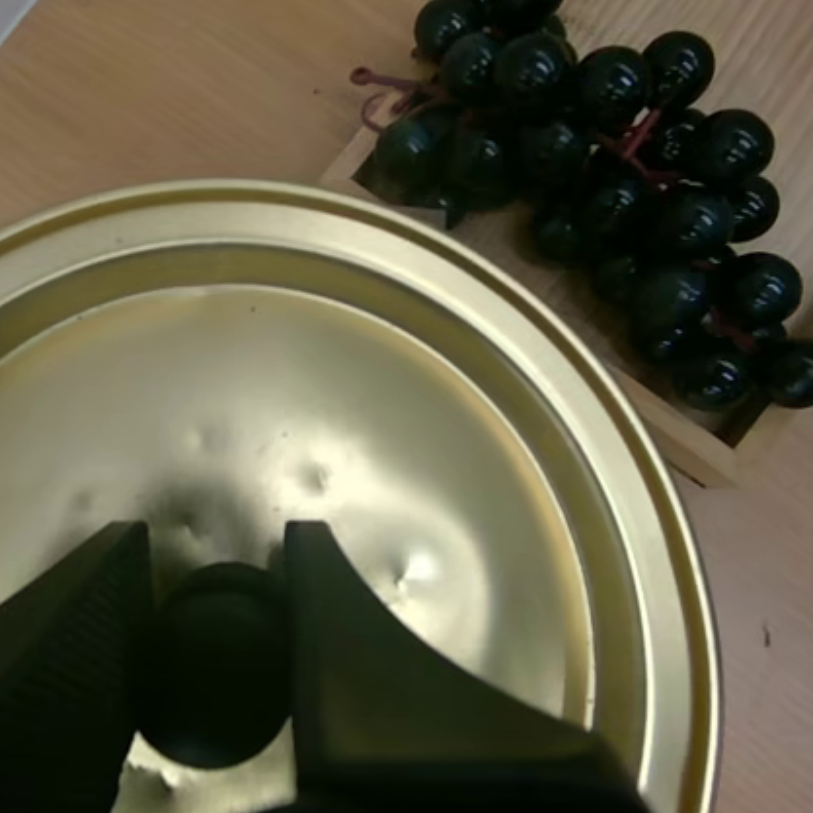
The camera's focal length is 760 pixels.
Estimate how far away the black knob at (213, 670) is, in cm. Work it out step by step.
True span ≈ 3.1 cm
Opposite edges: (213, 564), (213, 769)
Span in the image = 769 - 564 = 205 px
Depth = focal length × true span / span in the image = 760 × 3.1 / 205 = 11.5 cm
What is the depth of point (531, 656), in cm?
13.8
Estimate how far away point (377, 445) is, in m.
0.14
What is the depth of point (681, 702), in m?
0.13
